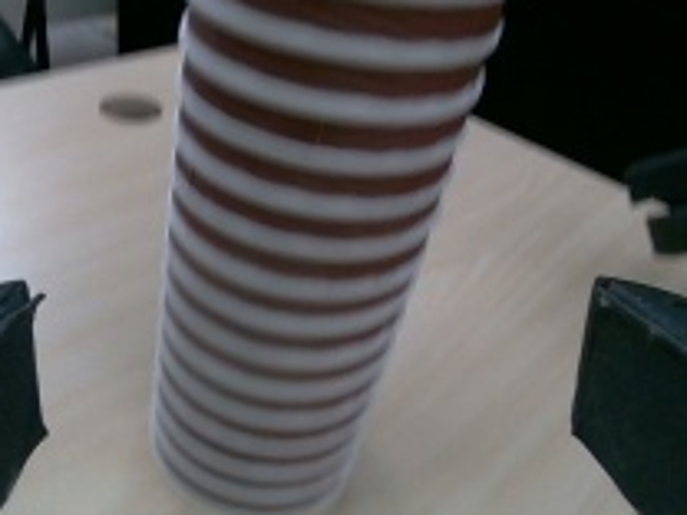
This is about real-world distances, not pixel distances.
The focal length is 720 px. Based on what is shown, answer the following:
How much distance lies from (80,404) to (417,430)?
0.153 meters

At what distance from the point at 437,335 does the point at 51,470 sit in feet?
0.700

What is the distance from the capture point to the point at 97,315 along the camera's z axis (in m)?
0.348

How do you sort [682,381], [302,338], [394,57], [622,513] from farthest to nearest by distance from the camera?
1. [622,513]
2. [302,338]
3. [394,57]
4. [682,381]

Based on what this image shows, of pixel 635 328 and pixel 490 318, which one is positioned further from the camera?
pixel 490 318

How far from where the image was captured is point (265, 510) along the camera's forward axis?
0.270 m

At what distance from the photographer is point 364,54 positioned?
17.3 centimetres

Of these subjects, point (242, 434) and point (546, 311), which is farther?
point (546, 311)

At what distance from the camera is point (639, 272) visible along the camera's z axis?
501 mm

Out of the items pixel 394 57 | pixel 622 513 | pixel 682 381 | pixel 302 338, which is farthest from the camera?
pixel 622 513

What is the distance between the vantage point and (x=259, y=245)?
0.669 ft

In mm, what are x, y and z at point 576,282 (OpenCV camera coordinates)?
(143, 16, 473)

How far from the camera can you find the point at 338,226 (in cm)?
20.0

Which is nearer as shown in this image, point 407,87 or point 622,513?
point 407,87

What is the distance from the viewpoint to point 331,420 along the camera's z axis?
9.92 inches

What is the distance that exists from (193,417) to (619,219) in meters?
0.408

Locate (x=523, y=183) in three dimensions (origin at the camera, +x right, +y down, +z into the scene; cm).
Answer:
(13.4, -5.6, 57.4)

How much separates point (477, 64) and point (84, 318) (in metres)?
0.234

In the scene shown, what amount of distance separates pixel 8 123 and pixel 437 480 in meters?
0.381

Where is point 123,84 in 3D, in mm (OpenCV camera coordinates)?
(-183, -145, 577)

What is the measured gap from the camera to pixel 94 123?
1.683 feet

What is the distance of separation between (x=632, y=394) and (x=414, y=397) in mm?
267

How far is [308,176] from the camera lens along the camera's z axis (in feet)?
0.624
